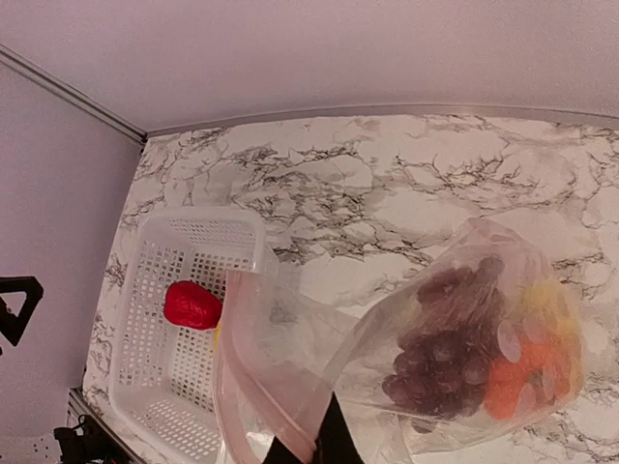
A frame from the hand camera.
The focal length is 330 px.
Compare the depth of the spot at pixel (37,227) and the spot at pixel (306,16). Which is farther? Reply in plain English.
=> My answer is the spot at pixel (37,227).
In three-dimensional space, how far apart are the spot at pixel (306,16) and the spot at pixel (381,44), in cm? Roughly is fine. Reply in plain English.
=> Approximately 10 centimeters.
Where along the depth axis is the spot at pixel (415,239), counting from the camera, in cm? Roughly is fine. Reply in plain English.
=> The camera is 40 centimeters from the spot at pixel (415,239).
